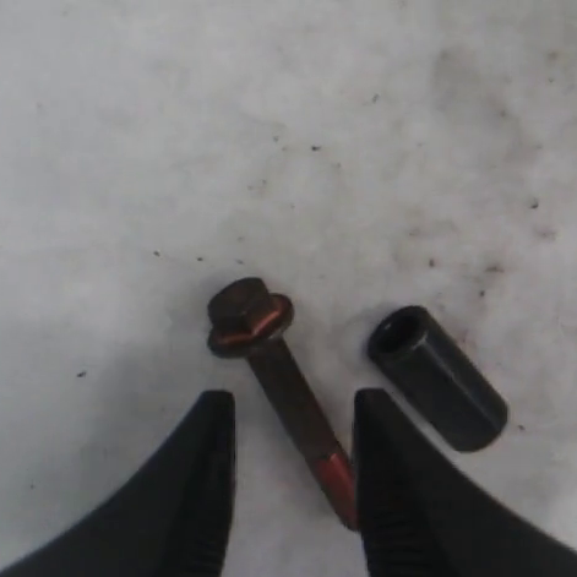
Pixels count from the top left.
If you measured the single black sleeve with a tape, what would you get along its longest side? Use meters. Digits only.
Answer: 0.038
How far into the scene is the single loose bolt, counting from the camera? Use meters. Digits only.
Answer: 0.130
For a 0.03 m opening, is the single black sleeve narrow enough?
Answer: yes
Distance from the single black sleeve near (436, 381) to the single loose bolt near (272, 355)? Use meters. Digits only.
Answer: 0.038
